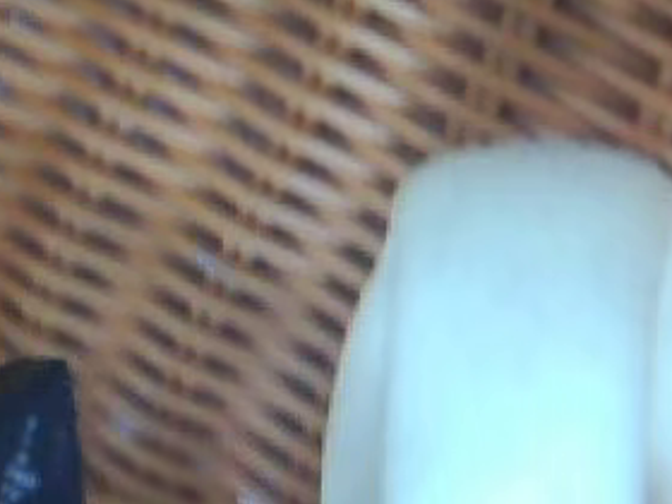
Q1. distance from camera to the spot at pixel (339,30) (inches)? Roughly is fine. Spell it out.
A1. six inches

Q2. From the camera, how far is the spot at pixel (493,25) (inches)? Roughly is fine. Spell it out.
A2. six inches

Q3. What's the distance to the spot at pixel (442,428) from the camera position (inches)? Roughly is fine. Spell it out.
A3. five inches

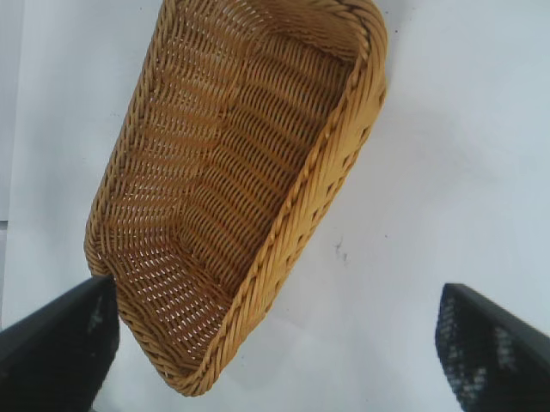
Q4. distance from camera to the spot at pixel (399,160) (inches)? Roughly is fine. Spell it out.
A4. twelve inches

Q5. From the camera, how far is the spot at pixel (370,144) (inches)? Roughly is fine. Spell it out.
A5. twelve inches

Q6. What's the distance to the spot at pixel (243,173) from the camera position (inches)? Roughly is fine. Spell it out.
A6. fifteen inches

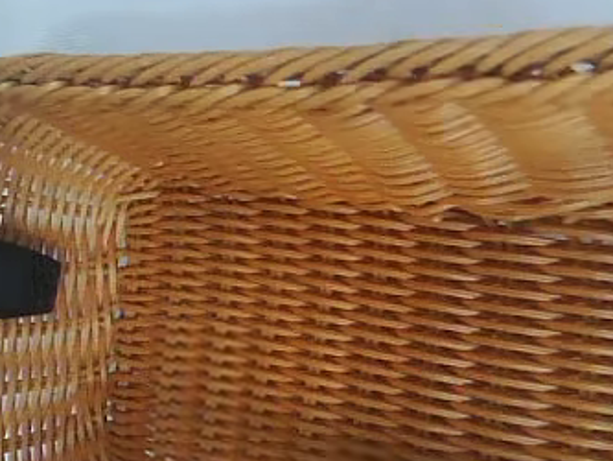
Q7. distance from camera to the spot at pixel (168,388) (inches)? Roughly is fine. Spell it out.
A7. fourteen inches

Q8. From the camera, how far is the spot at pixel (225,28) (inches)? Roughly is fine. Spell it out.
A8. fourteen inches

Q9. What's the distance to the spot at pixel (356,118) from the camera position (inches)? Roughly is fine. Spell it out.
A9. nine inches

